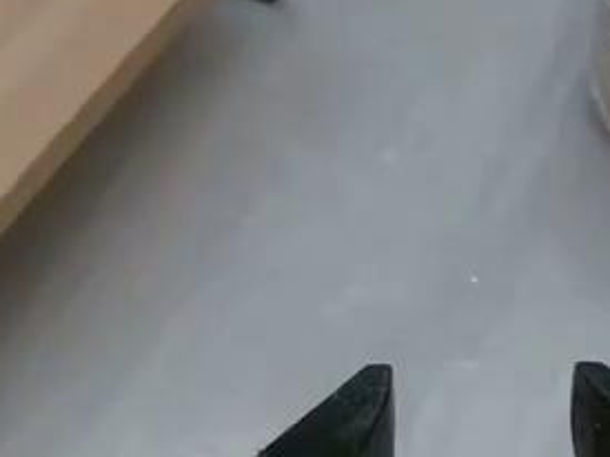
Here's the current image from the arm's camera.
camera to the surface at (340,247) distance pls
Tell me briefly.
11.7 inches, roughly.
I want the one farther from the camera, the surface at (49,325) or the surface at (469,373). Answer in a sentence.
I'd go with the surface at (49,325).
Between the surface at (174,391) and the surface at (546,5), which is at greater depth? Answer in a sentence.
It's the surface at (546,5).
